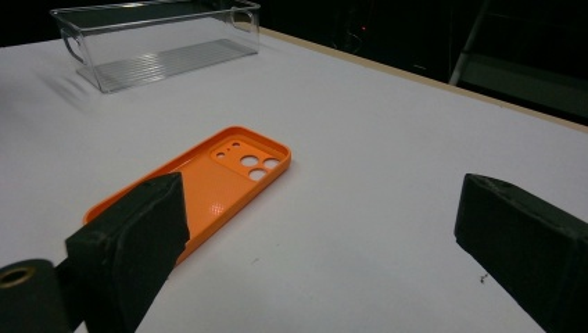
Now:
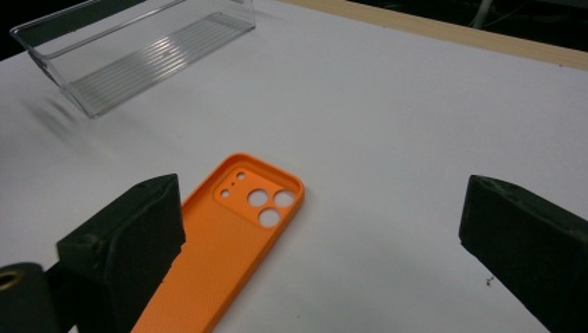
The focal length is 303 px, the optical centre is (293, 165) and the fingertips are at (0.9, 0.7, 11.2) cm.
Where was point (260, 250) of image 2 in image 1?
[248, 191]
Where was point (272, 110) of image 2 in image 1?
[267, 106]
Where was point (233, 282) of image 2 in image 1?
[221, 215]
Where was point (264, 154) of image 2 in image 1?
[257, 134]
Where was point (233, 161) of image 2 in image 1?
[230, 133]
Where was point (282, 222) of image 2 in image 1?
[267, 177]
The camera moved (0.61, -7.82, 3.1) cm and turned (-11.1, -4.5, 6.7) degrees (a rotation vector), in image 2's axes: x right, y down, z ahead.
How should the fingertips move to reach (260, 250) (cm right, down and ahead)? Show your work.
Match in image 1: (248, 191)
Lens distortion: small
With the camera's turn undone = (248, 191) rotated by (11.1, 4.5, -6.7) degrees = (272, 136)
Disparity in y = 136 - 250 = -114 px
Pixels from centre = 136 - 165 = -29 px
Depth = (focal length · move down - pixels from centre · move ahead) / disparity = (303 · (-7.82) - (-29) · 3.1) / (-114) = (-2369.46 - (-89.9)) / (-114) = -2279.56 / (-114) = 20.0 cm
Right of the camera = (x - centre x) · depth / focal length = (260 - 293) · 20.0 / 303 = -2.2 cm
Down from the camera = (y - centre y) · depth / focal length = (250 - 165) · 20.0 / 303 = 5.6 cm
From the fingertips = (right, down, depth) - fingertips = (-2.2, 5.6, 20.0) - (0.9, 0.7, 11.2) = (-3.1, 4.9, 8.8) cm
Between the fingers? no
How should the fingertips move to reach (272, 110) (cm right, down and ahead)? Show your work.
Match in image 1: (267, 106)
Lens distortion: small
With the camera's turn undone = (267, 106) rotated by (11.1, 4.5, -6.7) degrees = (279, 45)
Disparity in y = 45 - 110 = -65 px
Pixels from centre = 45 - 165 = -120 px
Depth = (focal length · move down - pixels from centre · move ahead) / disparity = (303 · (-7.82) - (-120) · 3.1) / (-65) = (-2369.46 - (-372)) / (-65) = -1997.46 / (-65) = 30.7 cm
Right of the camera = (x - centre x) · depth / focal length = (272 - 293) · 30.7 / 303 = -2.1 cm
Down from the camera = (y - centre y) · depth / focal length = (110 - 165) · 30.7 / 303 = -5.6 cm
From the fingertips = (right, down, depth) - fingertips = (-2.1, -5.6, 30.7) - (0.9, 0.7, 11.2) = (-3.0, -6.3, 19.5) cm
Between the fingers? no
